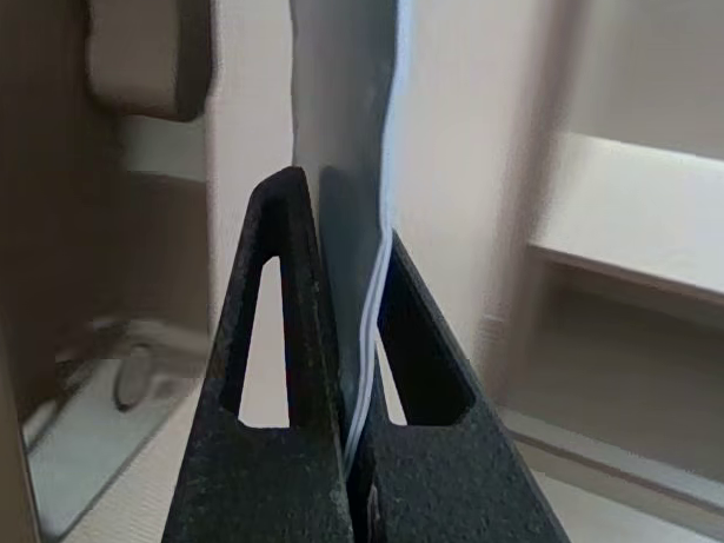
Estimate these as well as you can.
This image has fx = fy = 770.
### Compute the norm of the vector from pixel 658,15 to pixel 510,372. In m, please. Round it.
0.7

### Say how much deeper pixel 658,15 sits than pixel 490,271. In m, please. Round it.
0.4

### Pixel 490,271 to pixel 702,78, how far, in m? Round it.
0.7

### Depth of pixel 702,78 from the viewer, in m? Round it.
1.5

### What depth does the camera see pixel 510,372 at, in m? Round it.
1.4

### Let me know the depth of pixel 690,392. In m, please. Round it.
1.5

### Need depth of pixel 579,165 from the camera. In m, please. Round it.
1.4

